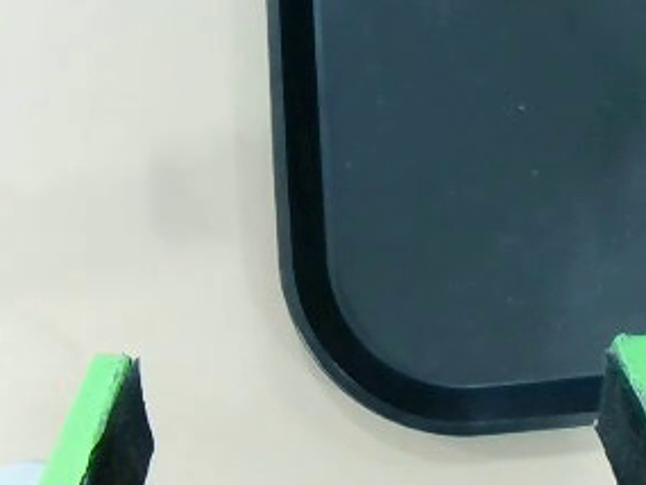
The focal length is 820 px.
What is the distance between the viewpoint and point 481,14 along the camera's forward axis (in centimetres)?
26.7

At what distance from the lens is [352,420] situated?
0.888 feet

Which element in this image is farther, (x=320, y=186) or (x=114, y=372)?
(x=320, y=186)

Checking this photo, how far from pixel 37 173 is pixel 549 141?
0.594 ft

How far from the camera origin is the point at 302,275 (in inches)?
10.26

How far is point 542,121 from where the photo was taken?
0.865 feet

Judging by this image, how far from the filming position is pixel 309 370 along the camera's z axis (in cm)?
27.3

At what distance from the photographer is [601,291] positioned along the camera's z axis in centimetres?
25.9

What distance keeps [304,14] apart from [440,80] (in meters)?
0.051

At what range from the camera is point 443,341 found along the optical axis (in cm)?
26.5

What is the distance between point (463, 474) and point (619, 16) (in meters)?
0.165

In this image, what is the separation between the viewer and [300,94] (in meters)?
0.266

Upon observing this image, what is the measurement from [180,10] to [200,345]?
118mm

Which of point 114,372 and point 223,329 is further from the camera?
point 223,329

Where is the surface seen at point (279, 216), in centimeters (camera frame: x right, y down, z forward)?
(-1.4, -0.8, 25.9)

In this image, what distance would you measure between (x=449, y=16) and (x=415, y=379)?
12.2 centimetres

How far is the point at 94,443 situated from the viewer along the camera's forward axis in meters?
0.108

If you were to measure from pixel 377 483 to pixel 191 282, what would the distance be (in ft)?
0.304

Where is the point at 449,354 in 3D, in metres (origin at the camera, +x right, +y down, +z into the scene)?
(0.041, 0.037, 0.265)

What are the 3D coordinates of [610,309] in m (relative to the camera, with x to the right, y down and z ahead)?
(0.094, 0.024, 0.259)
